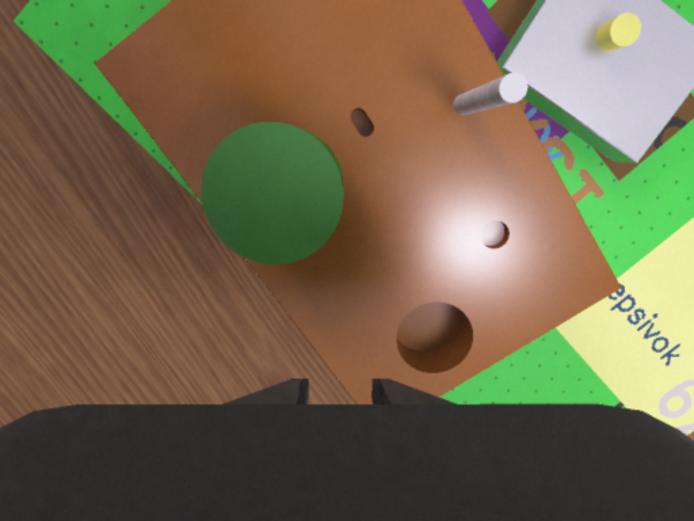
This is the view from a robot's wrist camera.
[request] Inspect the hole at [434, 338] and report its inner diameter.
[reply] Approx. 2.8 centimeters.
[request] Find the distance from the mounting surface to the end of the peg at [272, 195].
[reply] Approx. 4.1 centimeters.
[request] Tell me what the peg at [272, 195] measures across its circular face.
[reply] Approx. 3.4 centimeters.
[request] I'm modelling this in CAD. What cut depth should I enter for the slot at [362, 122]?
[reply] Approx. 0.9 centimeters.
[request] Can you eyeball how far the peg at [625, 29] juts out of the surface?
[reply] Approx. 1.0 centimeters.
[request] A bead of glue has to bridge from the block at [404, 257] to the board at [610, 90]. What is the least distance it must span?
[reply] Approx. 1.7 centimeters.
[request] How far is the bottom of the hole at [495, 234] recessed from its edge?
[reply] Approx. 0.5 centimeters.
